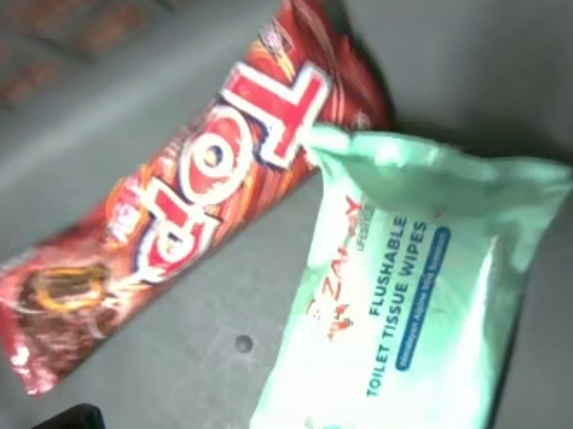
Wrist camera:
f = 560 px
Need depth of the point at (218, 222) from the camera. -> 19.8 cm
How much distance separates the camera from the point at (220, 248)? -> 21.6 cm
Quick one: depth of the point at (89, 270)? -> 21.7 cm
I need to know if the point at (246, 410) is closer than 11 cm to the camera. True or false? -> false
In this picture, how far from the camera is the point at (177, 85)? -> 22.1 cm
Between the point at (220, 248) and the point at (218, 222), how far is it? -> 2.1 cm
